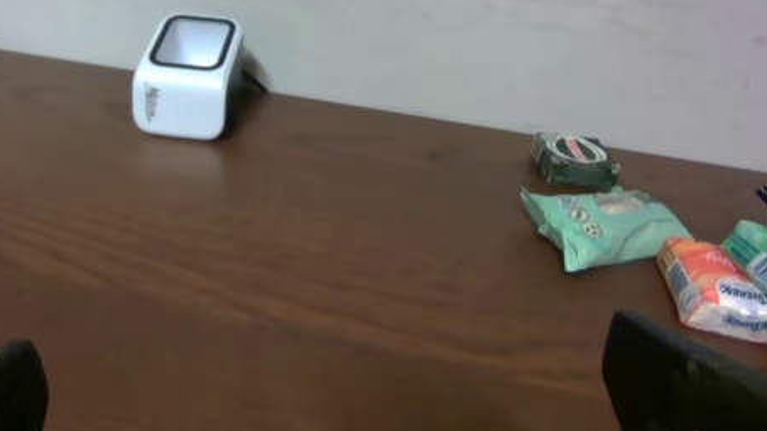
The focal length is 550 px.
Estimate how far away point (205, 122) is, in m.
0.512
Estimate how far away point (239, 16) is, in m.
0.607
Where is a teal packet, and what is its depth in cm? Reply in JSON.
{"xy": [609, 229], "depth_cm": 39.2}
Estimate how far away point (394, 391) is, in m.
0.296
